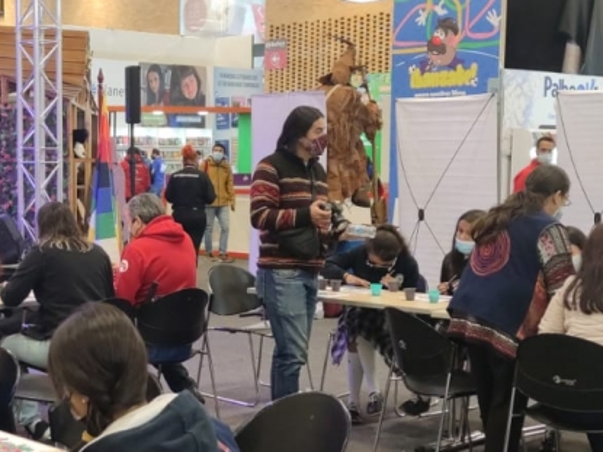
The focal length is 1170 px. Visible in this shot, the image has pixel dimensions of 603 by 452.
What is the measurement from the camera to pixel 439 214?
8.83m

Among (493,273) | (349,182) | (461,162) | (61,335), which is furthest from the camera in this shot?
(461,162)

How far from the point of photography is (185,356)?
513 cm

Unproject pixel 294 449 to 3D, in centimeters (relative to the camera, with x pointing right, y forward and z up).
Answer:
(-2, 257, -49)

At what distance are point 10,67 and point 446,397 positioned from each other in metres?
6.50

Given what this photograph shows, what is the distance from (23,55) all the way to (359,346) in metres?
5.37

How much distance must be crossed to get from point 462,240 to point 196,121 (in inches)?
403

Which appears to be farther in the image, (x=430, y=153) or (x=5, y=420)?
(x=430, y=153)

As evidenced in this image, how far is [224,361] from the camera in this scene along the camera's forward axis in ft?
24.0

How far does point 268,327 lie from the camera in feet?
20.5

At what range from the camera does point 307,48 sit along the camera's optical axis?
12722 mm

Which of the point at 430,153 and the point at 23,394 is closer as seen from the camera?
the point at 23,394

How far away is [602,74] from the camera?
999cm

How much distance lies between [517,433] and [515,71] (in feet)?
17.2

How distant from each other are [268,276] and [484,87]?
4.73m

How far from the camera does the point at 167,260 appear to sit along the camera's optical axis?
5.22 metres

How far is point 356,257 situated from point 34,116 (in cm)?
414

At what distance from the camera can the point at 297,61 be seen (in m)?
12.9

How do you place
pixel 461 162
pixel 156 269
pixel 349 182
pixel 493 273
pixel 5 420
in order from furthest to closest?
pixel 461 162 > pixel 349 182 > pixel 156 269 > pixel 493 273 > pixel 5 420

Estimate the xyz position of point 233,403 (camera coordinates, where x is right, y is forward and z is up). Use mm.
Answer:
(-356, 6096, -924)

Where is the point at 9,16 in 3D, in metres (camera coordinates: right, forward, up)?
(-4.14, 16.26, 3.00)

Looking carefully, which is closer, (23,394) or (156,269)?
(23,394)

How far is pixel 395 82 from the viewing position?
32.6 feet
